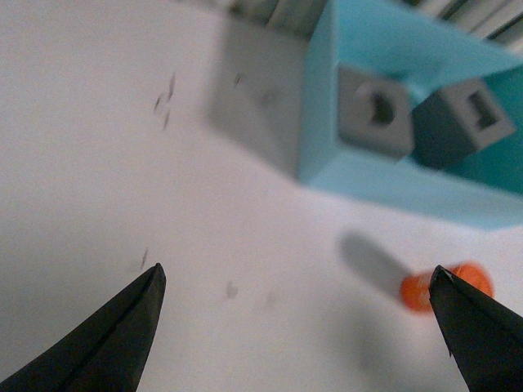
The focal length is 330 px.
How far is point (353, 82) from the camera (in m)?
0.38
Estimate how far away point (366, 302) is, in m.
0.37
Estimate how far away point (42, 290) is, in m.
0.28
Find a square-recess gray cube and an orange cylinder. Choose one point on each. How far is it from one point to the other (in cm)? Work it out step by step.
Square-recess gray cube: pixel (460, 120), depth ≈ 39.8 cm
Orange cylinder: pixel (413, 289), depth ≈ 37.1 cm
Difference in the image plane ≈ 21.3 cm
Depth difference = 39.8 - 37.1 = 2.7 cm
Distance = √(difference in the image plane² + depth difference²) = √(21.3² + 2.7²) = 21.5 cm
